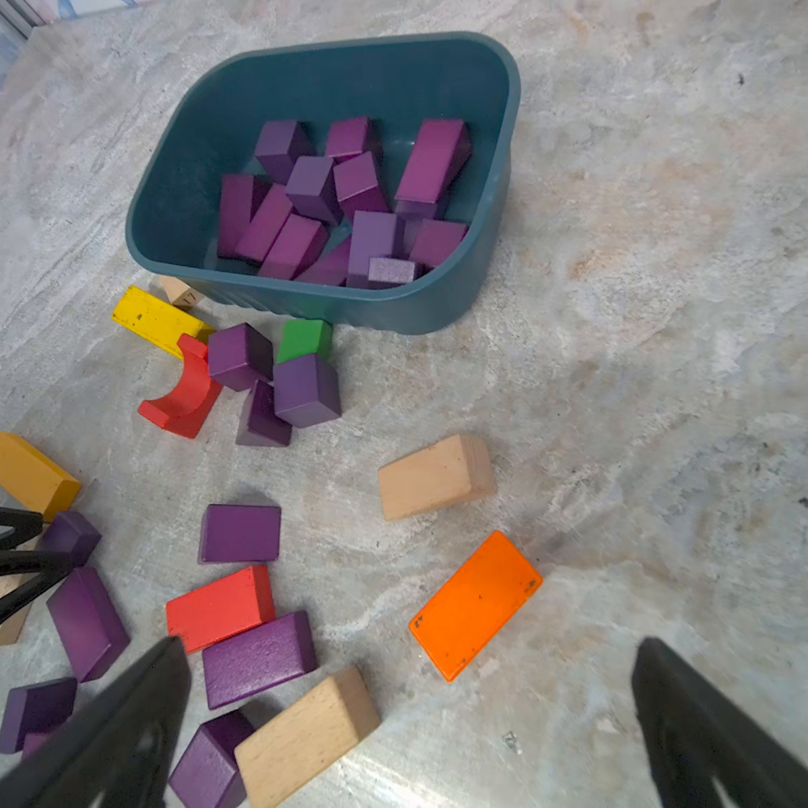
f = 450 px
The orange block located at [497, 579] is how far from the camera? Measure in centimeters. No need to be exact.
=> 22 cm
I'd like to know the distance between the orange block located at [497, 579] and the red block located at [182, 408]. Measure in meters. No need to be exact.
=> 0.24 m
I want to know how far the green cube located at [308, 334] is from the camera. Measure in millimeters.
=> 305 mm
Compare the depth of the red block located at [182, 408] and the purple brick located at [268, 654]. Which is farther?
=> the red block
